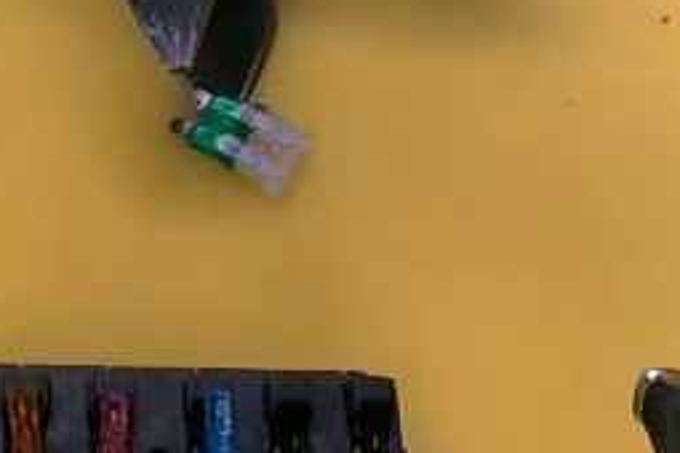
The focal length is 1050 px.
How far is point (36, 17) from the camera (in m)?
0.246
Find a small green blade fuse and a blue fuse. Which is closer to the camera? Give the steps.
Small green blade fuse: at (236, 131), depth ≈ 23.6 cm
Blue fuse: at (217, 403), depth ≈ 17.6 cm
Comparison: 17.6 < 23.6
Closer: blue fuse
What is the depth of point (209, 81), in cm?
24.1
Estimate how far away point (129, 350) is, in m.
0.216
